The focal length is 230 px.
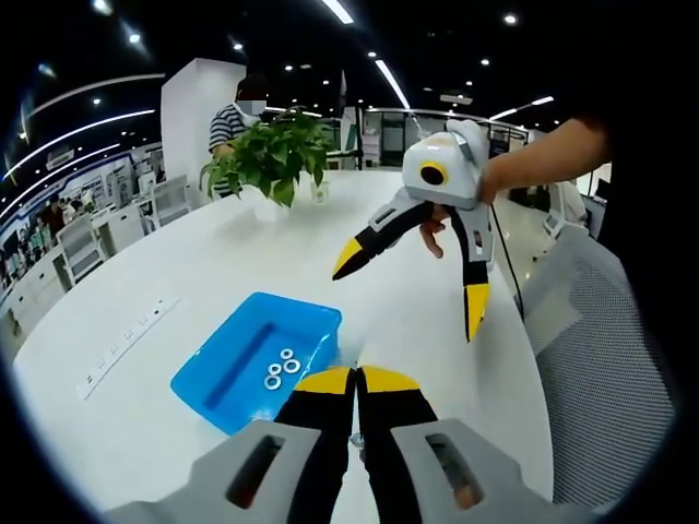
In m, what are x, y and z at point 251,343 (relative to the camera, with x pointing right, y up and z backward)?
(-0.129, -0.101, -0.258)

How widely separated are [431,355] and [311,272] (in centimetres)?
25.7

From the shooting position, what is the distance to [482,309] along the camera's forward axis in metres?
0.175

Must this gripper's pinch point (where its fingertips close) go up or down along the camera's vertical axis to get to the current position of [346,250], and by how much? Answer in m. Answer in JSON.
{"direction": "up", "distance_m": 0.072}

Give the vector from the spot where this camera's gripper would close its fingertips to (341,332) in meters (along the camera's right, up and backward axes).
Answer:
(-0.021, -0.031, -0.174)

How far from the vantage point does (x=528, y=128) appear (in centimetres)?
395.2

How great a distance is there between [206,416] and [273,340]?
144 mm

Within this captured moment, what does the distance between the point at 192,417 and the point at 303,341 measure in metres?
0.171

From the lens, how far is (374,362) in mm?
246

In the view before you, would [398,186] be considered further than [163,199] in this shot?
No

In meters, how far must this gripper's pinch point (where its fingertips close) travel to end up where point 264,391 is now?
0.152

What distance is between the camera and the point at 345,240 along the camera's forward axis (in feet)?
1.757

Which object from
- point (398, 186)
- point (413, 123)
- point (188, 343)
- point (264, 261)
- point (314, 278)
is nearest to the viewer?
point (188, 343)

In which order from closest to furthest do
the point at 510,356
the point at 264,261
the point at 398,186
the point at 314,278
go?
the point at 510,356 → the point at 314,278 → the point at 264,261 → the point at 398,186

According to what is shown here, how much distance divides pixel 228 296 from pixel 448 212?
35.7cm

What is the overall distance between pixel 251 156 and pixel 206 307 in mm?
403

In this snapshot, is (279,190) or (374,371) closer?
(374,371)

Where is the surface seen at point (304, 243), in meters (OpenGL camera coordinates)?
(-0.116, 0.044, -0.524)

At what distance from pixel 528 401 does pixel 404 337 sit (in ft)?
0.594

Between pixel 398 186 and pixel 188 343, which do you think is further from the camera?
pixel 398 186

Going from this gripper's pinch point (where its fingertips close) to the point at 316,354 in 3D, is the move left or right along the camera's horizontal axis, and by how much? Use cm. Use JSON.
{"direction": "left", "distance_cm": 3.8}

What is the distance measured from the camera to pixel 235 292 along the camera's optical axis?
0.362m

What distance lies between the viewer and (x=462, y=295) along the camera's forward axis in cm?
34.9

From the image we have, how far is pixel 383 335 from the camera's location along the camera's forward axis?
0.929 ft

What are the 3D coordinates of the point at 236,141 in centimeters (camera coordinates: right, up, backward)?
(-35.5, 36.6, -55.9)

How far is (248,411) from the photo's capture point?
0.180m

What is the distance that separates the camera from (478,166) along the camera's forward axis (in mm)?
183
